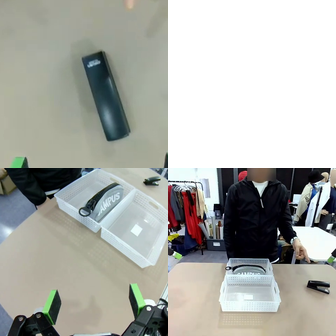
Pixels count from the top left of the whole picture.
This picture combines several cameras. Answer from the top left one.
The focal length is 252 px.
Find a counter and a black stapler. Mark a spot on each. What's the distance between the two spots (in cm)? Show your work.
Counter: at (9, 97), depth ≈ 36.2 cm
Black stapler: at (105, 96), depth ≈ 29.9 cm
Gap in the image plane ≈ 13.9 cm
Depth gap = 36.2 - 29.9 = 6.3 cm
Straight-line distance = √(gap in the image plane² + depth gap²) = √(13.9² + 6.3²) = 15.3 cm
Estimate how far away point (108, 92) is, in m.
0.299
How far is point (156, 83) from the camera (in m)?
0.341
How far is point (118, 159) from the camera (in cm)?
35.3
